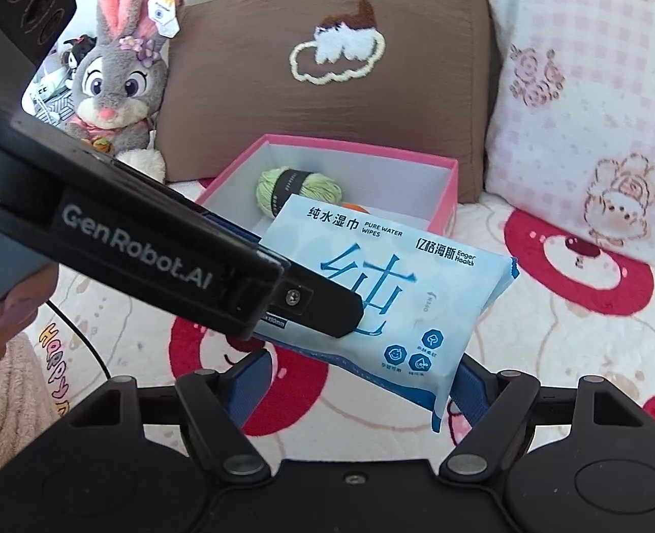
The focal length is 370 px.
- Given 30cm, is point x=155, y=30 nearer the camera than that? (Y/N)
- N.
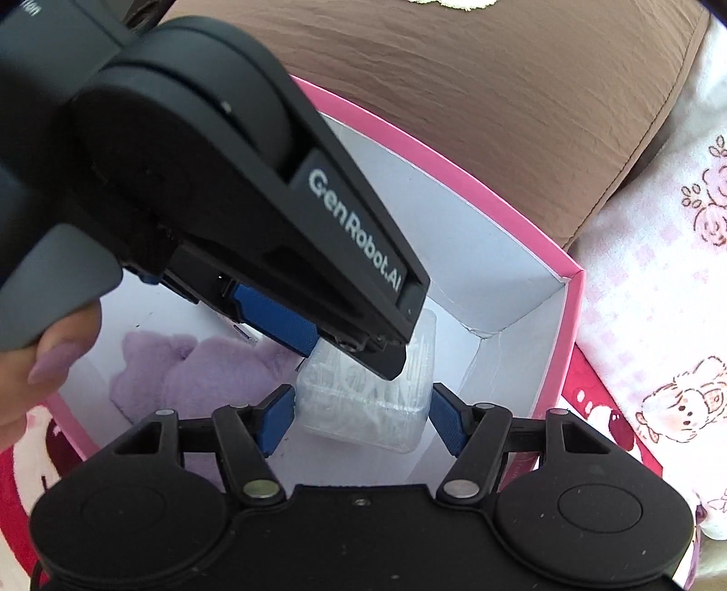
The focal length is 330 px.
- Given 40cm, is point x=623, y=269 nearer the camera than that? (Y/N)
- Y.
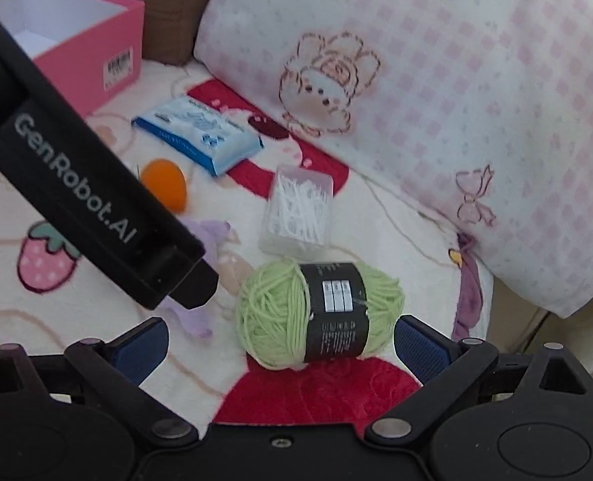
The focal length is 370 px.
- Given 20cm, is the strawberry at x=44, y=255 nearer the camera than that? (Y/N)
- N.
